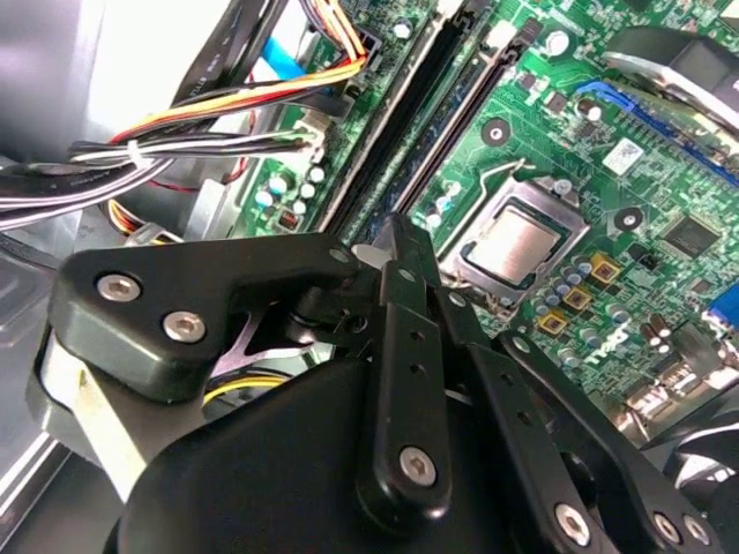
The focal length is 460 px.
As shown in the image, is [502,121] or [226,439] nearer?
[226,439]

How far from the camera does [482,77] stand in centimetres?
17.3

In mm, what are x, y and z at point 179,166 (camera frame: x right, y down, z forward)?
(-94, -53, 227)

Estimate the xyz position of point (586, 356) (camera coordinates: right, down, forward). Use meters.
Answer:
(0.120, 0.046, 0.250)

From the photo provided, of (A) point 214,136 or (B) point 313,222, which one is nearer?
(A) point 214,136

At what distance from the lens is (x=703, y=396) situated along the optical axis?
9.27 inches

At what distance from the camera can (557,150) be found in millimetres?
193

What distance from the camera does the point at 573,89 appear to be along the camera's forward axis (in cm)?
18.0

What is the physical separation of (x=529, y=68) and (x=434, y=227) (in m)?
0.077

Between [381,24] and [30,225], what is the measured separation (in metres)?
0.159

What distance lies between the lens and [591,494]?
94 mm

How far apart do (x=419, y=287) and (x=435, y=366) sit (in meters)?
0.043

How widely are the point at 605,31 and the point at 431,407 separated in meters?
0.164

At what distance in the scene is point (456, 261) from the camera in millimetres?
220

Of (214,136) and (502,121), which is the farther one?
(502,121)

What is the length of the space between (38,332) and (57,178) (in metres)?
0.056

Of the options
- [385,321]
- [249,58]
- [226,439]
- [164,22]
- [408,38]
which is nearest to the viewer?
[226,439]

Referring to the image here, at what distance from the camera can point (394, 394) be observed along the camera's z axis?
7.6 cm

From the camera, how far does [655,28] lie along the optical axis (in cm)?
12.8

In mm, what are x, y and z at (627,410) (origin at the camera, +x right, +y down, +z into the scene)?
(151, 80, 263)

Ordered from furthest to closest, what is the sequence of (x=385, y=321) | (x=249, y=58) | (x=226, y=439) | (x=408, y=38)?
1. (x=408, y=38)
2. (x=249, y=58)
3. (x=385, y=321)
4. (x=226, y=439)

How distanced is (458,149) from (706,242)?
123 millimetres

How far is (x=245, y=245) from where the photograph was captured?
104 millimetres
